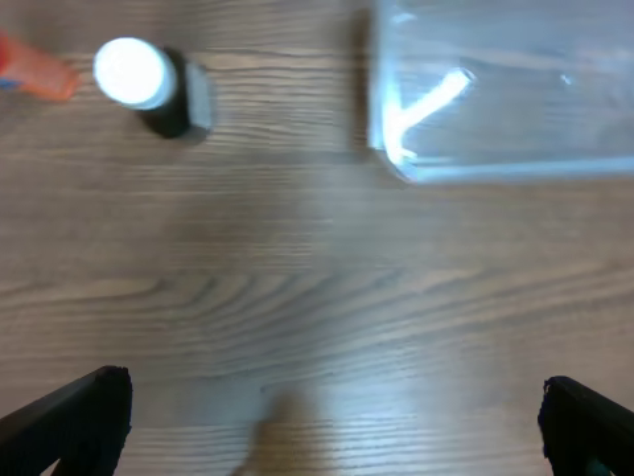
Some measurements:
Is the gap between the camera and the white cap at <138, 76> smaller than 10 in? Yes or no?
Yes.
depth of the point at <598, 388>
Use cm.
Around 34.9 cm.
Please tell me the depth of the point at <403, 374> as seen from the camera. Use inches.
13.5 in or so.
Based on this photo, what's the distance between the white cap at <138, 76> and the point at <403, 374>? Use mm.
Just about 278 mm.
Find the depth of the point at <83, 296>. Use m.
Maybe 0.326 m.
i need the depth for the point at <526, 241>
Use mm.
Maybe 329 mm.
